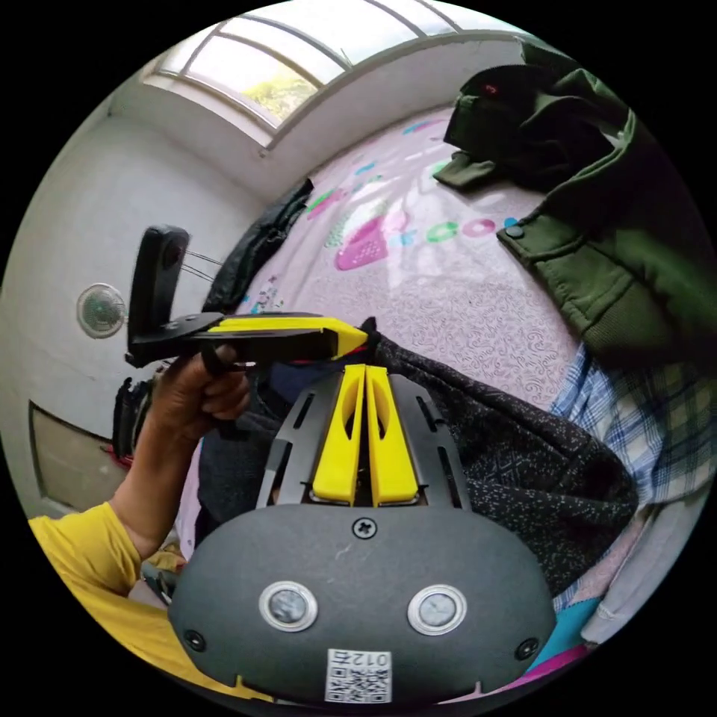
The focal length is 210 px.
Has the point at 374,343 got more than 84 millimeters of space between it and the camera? yes
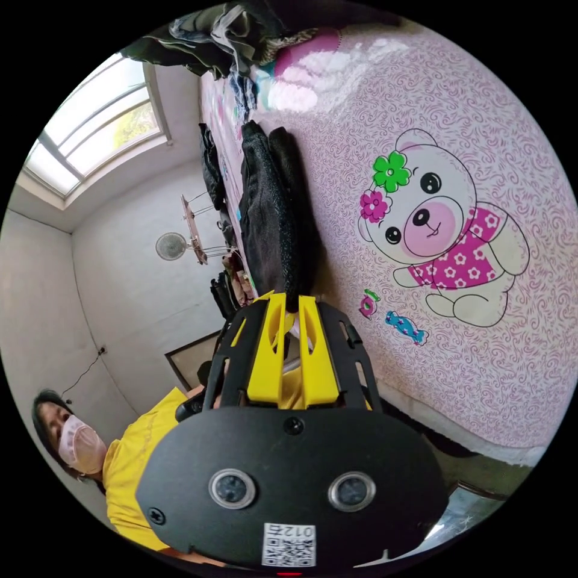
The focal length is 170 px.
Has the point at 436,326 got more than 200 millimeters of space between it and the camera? no
